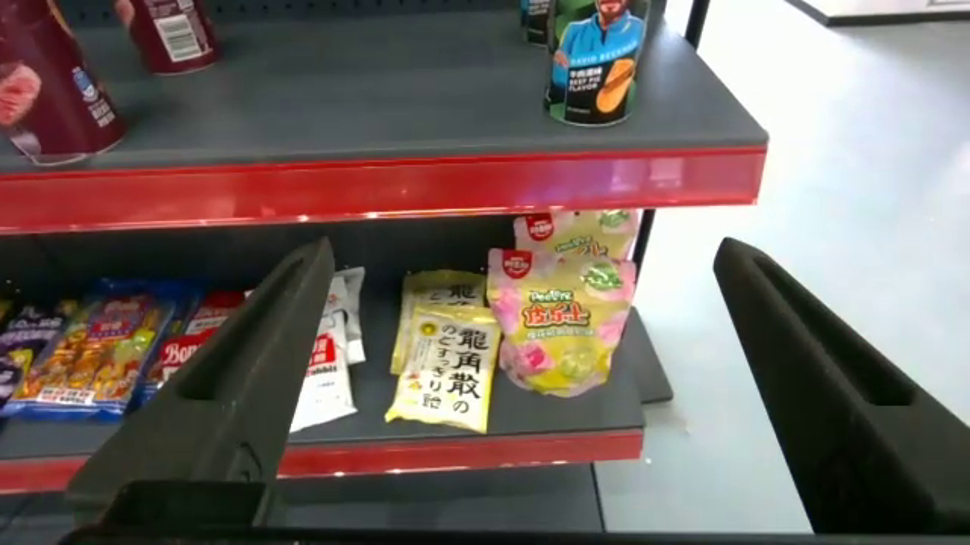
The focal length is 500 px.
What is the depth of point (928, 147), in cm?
212.4
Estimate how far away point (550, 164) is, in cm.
33.1
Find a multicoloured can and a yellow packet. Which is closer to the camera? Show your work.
Multicoloured can: pixel (167, 23), depth ≈ 41.6 cm
Yellow packet: pixel (443, 395), depth ≈ 66.0 cm
Comparison: 41.6 < 66.0
Closer: multicoloured can
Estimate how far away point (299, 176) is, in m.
0.327
